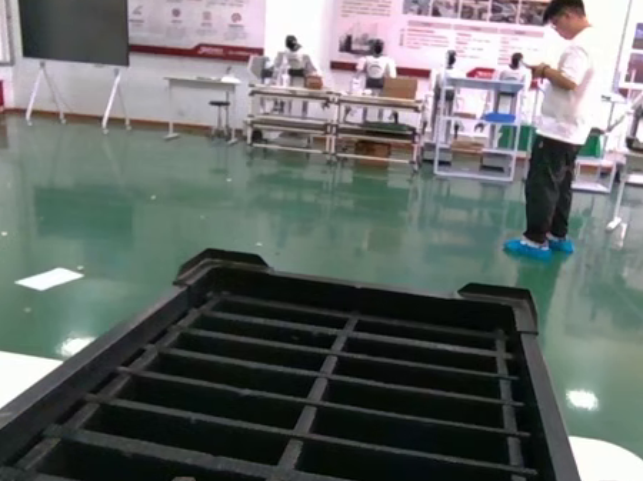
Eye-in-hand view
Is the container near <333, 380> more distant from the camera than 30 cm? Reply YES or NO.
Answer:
YES
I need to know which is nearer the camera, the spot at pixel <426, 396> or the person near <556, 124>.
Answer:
spot at pixel <426, 396>
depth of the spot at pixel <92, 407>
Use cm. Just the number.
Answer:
37.9
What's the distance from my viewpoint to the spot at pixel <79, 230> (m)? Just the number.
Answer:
3.515
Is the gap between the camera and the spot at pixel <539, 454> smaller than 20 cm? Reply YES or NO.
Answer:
NO
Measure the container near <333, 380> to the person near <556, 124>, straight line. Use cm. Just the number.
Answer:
312.5
